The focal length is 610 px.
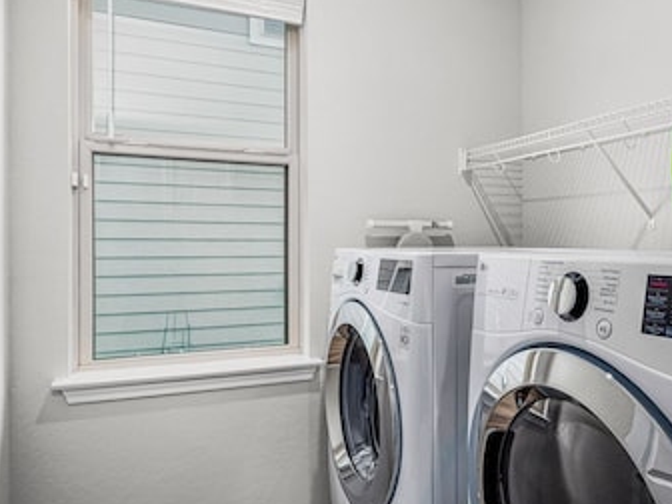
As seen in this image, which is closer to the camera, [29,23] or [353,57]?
[29,23]

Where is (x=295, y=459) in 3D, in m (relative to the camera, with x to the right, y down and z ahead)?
(-0.12, 0.69, 2.16)

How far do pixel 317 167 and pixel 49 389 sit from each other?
3.38 feet

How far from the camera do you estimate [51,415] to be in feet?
6.27

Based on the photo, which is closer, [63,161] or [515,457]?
[515,457]

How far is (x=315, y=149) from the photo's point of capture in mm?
2128

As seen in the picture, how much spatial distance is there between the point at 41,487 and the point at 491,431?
1380 millimetres

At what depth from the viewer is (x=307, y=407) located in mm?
2158

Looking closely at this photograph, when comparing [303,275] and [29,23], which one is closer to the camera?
[29,23]

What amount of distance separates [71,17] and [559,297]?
5.64 feet

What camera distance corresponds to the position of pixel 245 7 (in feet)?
6.76

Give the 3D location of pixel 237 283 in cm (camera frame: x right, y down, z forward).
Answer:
(-33, 10, 220)

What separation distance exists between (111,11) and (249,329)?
3.68 ft

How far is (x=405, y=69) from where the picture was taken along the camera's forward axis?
224cm

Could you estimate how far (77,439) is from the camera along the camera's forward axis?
6.35 feet

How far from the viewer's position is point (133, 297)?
209cm

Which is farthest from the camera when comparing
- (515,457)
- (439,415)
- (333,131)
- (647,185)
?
(333,131)

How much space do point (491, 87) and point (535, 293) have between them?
156cm

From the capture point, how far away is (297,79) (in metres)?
2.20

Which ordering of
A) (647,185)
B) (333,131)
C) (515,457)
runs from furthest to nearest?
1. (333,131)
2. (647,185)
3. (515,457)

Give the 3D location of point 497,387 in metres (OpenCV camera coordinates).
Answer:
(0.30, 0.24, 1.11)

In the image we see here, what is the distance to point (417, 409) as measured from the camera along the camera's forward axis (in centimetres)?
139

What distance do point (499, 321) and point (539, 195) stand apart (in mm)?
1349
